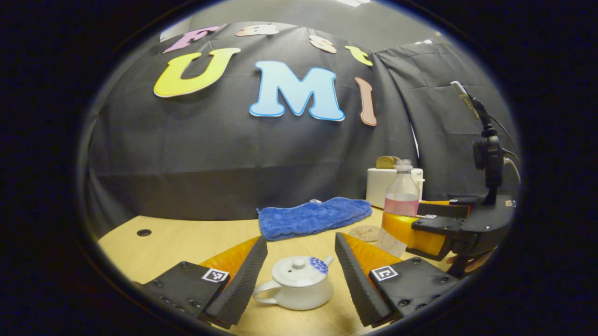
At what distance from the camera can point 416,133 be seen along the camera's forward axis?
1.827 ft

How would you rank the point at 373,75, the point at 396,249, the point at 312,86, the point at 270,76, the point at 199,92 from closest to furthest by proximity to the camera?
the point at 396,249, the point at 199,92, the point at 270,76, the point at 312,86, the point at 373,75

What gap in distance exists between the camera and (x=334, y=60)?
56.3 centimetres

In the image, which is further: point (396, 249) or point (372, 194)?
point (372, 194)

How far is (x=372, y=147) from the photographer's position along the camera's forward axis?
629mm

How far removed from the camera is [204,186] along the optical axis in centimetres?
39.2

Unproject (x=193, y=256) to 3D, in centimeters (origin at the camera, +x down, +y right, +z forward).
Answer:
(19.2, -21.2, 19.4)

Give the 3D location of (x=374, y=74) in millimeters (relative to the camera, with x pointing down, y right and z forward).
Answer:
(-704, 484, 663)

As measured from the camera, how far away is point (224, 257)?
0.283ft

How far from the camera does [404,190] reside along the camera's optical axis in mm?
185

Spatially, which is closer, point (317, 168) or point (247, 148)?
point (247, 148)

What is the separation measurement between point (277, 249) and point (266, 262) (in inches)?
2.05

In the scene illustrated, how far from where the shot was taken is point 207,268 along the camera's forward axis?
62mm

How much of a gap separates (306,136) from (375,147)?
1.193 feet

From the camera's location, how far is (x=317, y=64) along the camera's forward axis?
1.738 feet

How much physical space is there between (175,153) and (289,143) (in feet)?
1.267

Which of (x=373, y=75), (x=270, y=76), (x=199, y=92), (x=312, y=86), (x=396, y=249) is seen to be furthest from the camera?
(x=373, y=75)

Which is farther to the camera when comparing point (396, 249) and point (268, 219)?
point (268, 219)

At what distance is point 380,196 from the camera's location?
488 mm

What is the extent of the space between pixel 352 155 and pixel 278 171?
31.6 cm

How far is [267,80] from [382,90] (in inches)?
26.86

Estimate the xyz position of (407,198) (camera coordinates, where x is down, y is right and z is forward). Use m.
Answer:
(0.046, 0.165, 0.179)

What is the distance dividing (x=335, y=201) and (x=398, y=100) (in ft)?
2.613
